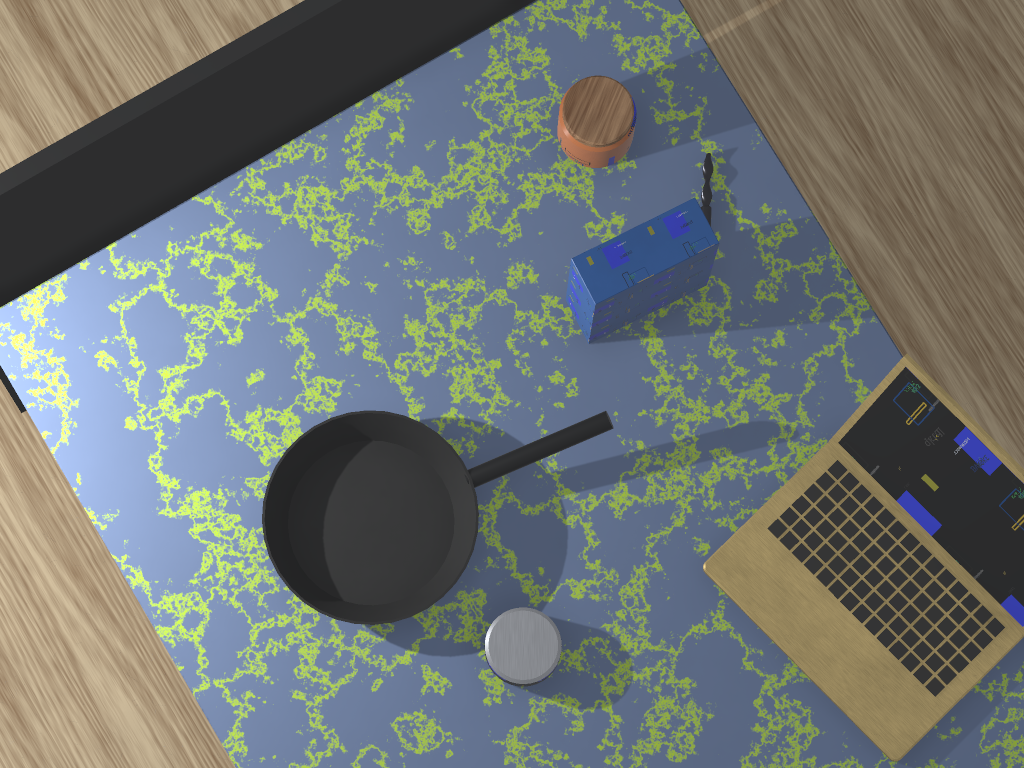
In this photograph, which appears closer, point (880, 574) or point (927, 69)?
point (880, 574)

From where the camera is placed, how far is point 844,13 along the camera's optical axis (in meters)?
5.16

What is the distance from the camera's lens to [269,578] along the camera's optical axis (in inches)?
173.25

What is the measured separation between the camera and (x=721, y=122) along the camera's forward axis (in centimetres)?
450.3

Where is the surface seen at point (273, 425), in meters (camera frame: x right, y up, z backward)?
(-0.267, -0.047, -4.432)

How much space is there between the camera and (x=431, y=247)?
447.2 cm

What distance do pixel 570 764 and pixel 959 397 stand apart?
958 mm

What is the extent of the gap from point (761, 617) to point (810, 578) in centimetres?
7.0

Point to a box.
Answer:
(641, 270)

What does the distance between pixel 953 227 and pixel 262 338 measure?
3.574ft

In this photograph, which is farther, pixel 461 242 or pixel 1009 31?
pixel 1009 31

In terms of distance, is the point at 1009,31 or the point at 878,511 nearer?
the point at 878,511

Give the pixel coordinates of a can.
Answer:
(523, 647)

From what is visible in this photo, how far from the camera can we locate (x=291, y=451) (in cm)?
438.4

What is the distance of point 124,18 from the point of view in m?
5.15

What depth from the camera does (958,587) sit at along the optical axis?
173.07 inches

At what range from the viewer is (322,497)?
173.77 inches

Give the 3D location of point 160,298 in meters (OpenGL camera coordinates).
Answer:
(-0.396, 0.096, -4.457)

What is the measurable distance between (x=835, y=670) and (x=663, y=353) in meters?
0.41
